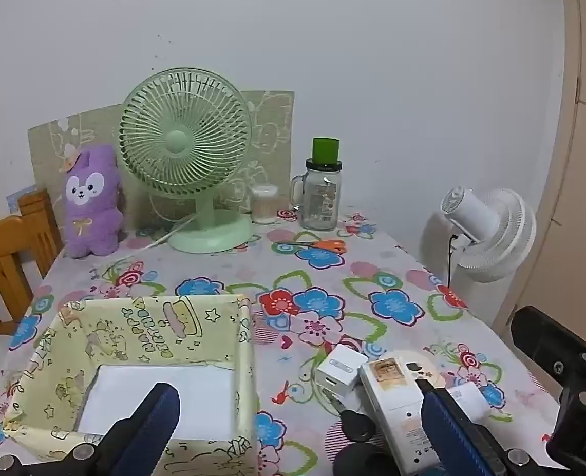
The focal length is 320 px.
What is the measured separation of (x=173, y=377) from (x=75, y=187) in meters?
0.458

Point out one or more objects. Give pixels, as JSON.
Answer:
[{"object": "yellow patterned fabric box", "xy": [151, 382]}]

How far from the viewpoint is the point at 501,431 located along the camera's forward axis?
9.16 inches

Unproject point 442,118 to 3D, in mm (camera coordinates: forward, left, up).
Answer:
(783, -413, 358)

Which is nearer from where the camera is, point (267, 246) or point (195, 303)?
point (195, 303)

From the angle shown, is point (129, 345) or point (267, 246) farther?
point (267, 246)

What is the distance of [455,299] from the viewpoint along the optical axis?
455 millimetres

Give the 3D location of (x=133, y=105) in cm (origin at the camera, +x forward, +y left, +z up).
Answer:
(40.9, 23.8, 21.3)

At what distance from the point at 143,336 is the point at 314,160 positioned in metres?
0.457

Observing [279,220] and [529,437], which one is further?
[279,220]

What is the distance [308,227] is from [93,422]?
1.738 ft

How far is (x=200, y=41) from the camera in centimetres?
54.6

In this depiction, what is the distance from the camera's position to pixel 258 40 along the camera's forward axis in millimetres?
580

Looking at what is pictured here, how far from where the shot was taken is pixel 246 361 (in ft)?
0.697

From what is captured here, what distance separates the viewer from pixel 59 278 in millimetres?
476

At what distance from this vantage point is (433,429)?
3.48 inches

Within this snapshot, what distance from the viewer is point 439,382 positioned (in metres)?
0.286

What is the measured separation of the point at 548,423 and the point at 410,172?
0.720 m
